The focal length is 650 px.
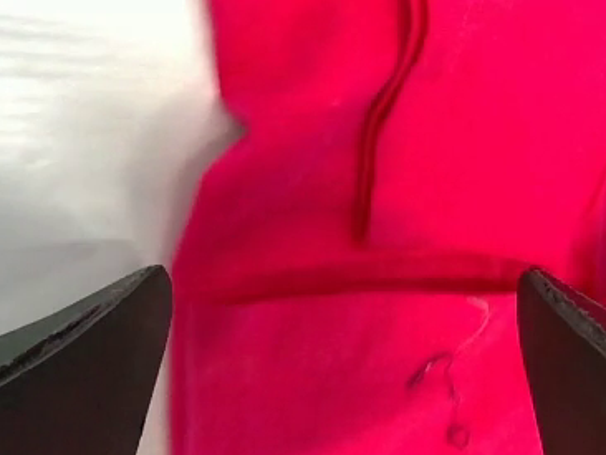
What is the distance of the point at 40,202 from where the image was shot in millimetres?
159

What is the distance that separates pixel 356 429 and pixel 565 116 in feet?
0.439

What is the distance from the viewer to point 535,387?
0.432ft

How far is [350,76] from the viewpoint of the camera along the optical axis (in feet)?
0.589

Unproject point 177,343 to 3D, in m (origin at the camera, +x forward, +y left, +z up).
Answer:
(0.178, 0.033, -0.031)

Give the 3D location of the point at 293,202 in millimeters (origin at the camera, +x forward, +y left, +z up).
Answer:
(187, 2, 7)

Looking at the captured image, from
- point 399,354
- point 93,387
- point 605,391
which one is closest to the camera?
point 605,391

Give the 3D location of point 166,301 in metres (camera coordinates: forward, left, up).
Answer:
(0.150, 0.030, -0.017)

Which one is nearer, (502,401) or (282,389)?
(282,389)

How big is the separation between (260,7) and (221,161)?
0.042m

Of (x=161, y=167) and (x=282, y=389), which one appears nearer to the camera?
(x=161, y=167)

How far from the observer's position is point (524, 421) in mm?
243

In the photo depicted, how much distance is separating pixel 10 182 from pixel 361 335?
0.107 metres

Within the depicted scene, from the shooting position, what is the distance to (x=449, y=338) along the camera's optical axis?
0.716ft

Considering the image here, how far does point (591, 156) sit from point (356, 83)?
0.375ft

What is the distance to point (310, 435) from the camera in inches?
7.99

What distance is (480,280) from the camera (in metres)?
0.223

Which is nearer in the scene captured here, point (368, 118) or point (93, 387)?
point (93, 387)

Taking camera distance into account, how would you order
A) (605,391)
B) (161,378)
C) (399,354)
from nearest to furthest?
1. (605,391)
2. (161,378)
3. (399,354)

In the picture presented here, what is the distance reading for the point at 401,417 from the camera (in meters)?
0.218

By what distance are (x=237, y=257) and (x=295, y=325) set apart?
0.090 feet

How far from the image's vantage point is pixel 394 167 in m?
0.194

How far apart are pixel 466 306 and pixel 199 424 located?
0.311 feet
